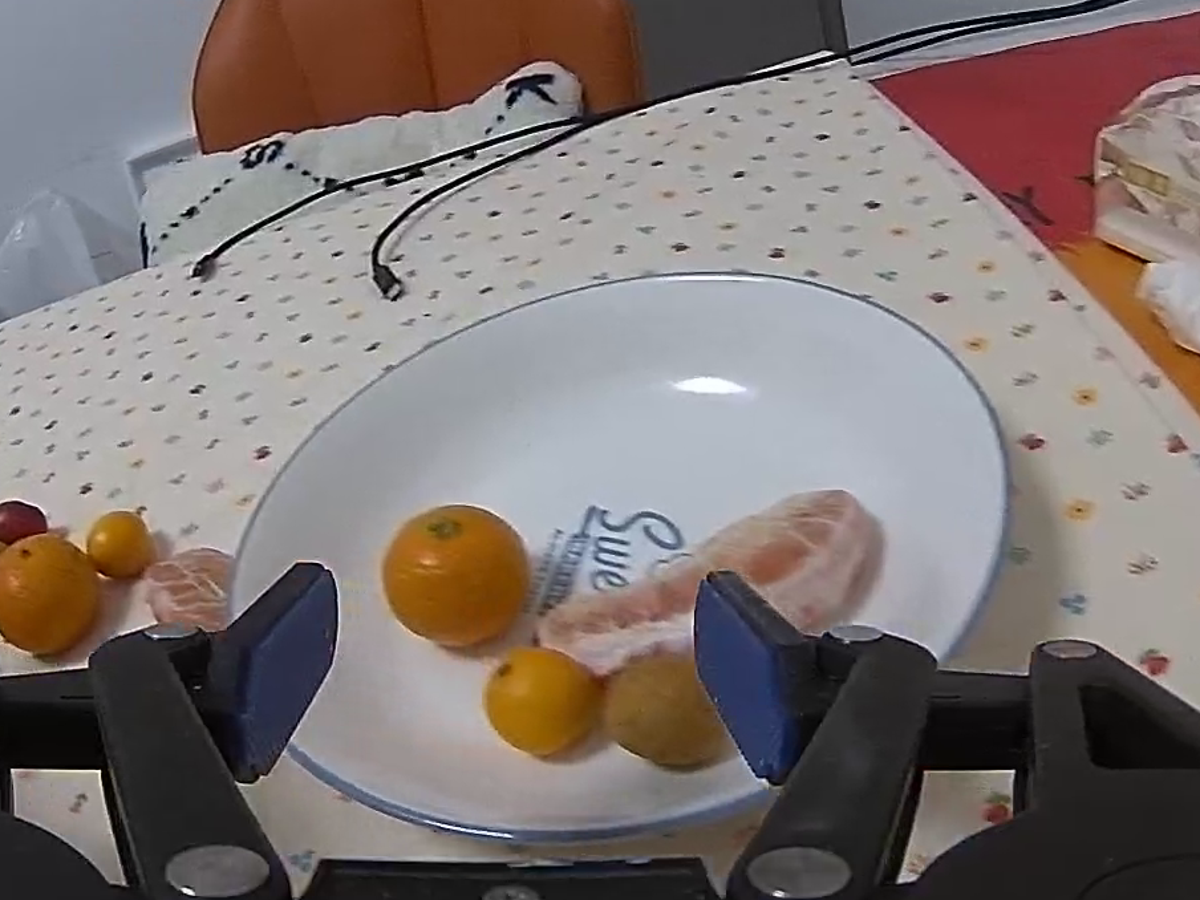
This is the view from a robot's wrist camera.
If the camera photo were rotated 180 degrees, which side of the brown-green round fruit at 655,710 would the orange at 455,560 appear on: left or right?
right
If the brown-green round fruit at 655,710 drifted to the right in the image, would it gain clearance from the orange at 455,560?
yes
